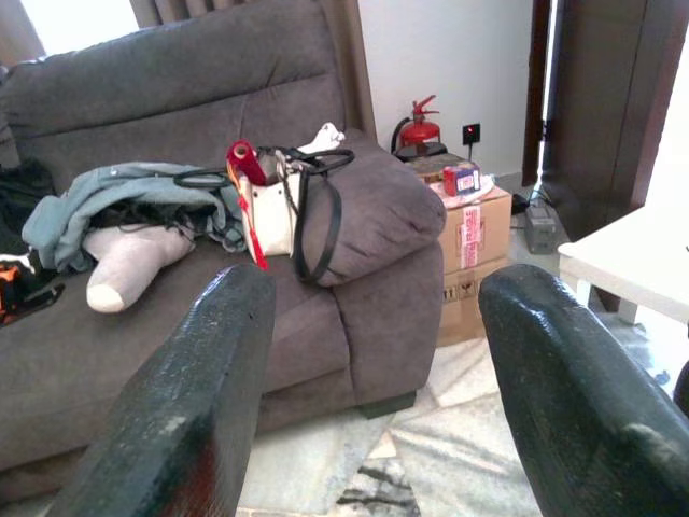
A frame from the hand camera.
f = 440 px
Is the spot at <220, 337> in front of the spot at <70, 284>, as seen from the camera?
yes
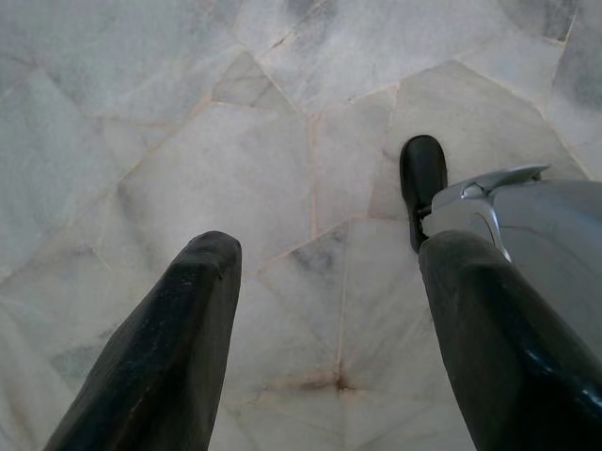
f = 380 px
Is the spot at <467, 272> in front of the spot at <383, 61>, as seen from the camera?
yes
